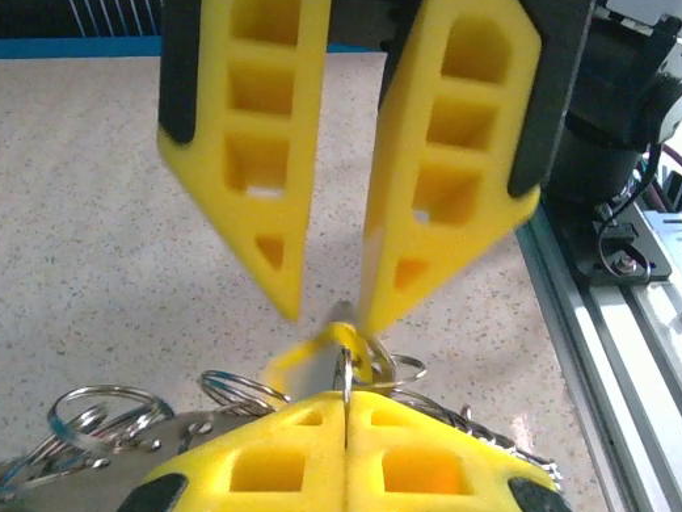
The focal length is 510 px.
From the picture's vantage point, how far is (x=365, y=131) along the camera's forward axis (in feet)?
1.590

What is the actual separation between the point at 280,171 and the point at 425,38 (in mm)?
34

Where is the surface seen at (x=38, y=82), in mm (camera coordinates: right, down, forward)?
(-335, -192, 551)

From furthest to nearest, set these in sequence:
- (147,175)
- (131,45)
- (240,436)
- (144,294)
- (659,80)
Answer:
(131,45)
(147,175)
(144,294)
(659,80)
(240,436)

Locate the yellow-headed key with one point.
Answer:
[298, 355]

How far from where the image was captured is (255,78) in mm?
83

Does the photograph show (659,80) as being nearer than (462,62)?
No

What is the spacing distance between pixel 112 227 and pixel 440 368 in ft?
0.901

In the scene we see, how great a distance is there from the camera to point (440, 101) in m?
0.083

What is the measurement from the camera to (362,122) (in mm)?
494

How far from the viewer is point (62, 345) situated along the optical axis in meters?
0.336

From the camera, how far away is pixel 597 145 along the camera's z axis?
0.357m

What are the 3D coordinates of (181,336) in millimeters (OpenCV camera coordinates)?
(-106, 53, 340)

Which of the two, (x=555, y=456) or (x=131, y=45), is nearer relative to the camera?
(x=555, y=456)

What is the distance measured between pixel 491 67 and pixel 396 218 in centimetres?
3.1

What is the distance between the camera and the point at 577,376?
324 millimetres

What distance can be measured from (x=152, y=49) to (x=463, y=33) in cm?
62.2

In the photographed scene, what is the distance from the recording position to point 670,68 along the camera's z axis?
30.2 cm
